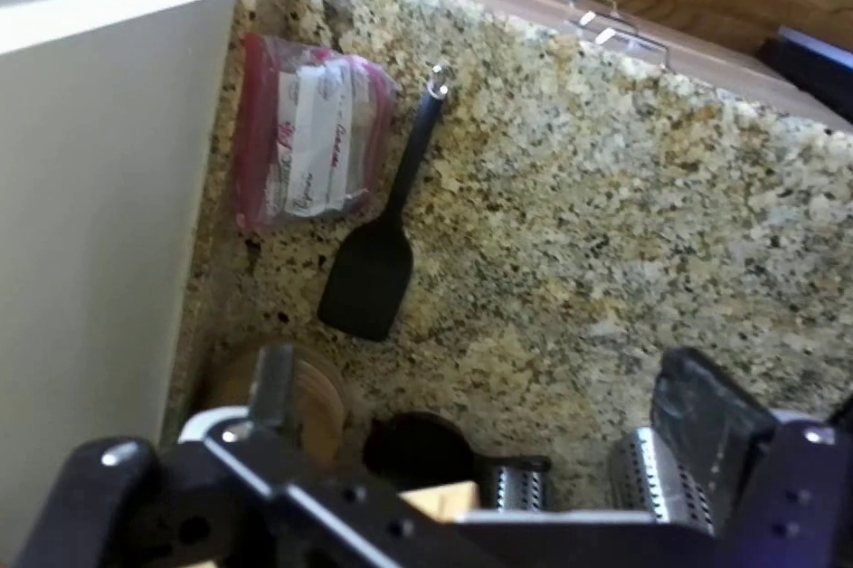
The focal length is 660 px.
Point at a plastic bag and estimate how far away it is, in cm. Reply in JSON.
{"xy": [316, 129], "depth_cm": 68.4}
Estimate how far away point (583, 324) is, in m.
0.803
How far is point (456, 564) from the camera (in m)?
0.076
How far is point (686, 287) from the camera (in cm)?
75.2
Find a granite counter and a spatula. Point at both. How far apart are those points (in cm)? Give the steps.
Granite counter: at (587, 217), depth ≈ 74.0 cm
Spatula: at (370, 270), depth ≈ 83.2 cm
Difference in the image plane ≈ 24.6 cm
Depth difference = 83.2 - 74.0 = 9.2 cm
Straight-line distance = √(difference in the image plane² + depth difference²) = √(24.6² + 9.2²) = 26.3 cm
